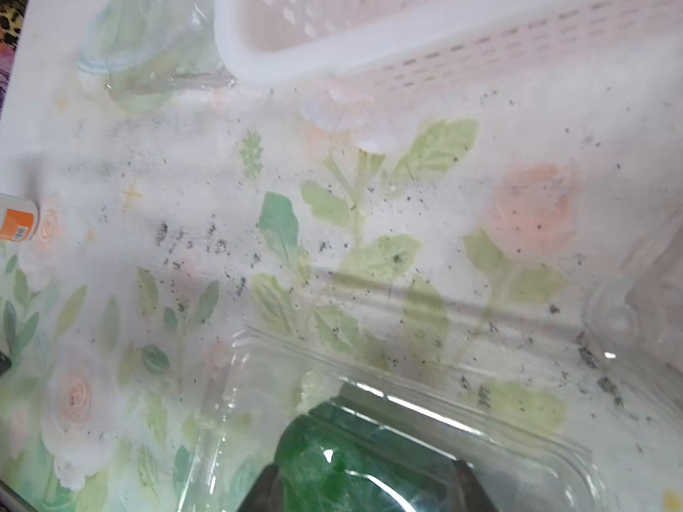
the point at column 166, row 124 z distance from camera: 14.1 in.
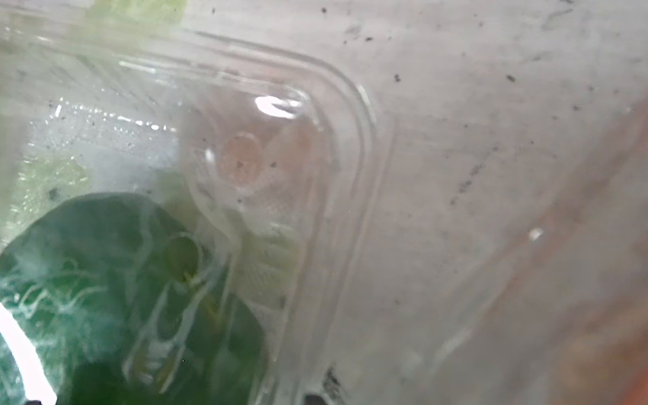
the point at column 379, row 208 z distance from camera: 6.2 in.
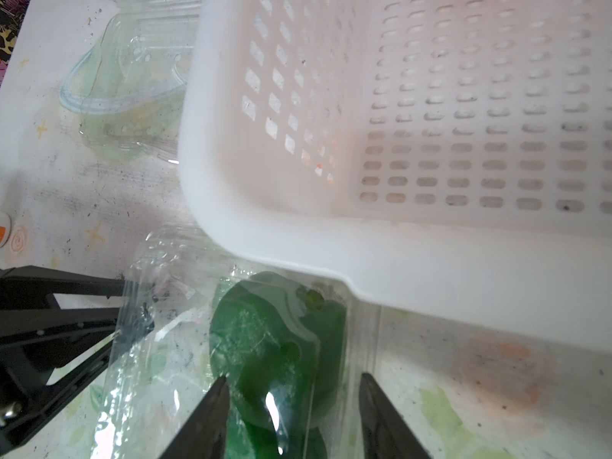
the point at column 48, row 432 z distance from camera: 8.6 in.
